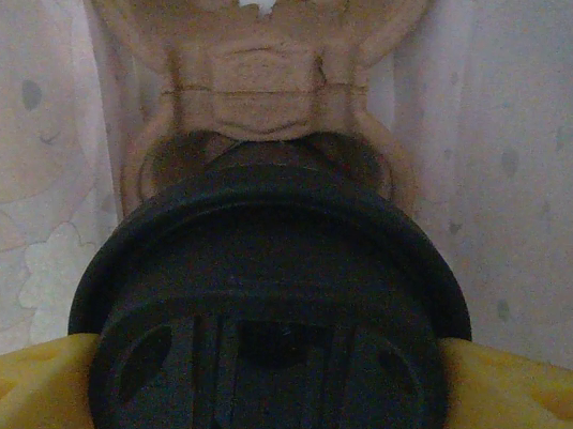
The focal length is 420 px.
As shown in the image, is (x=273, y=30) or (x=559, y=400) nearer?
(x=559, y=400)

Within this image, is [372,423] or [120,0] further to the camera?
[120,0]

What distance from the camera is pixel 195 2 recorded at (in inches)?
5.90

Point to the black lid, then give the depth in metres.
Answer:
[265, 259], 0.074 metres

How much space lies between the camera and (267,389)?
7.9 centimetres

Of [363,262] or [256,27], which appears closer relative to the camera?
[363,262]

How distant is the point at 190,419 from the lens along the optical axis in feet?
0.265

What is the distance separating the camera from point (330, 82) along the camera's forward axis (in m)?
0.146

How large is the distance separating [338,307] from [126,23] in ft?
0.359

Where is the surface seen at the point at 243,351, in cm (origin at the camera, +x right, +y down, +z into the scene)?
(-0.8, 2.4, 7.5)

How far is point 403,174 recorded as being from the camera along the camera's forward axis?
0.159m

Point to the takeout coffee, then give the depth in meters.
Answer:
[244,313], 0.069 meters

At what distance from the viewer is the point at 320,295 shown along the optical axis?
0.227 feet

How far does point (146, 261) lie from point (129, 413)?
2.9 cm

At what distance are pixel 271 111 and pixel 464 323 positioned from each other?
88mm

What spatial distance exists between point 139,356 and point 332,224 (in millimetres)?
44

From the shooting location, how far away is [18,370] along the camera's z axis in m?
0.071

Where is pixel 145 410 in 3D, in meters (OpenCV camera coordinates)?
(-0.027, 0.038, 0.080)

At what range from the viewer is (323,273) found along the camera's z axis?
0.074 m

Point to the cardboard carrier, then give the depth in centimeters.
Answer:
[259, 89], 13.9 centimeters
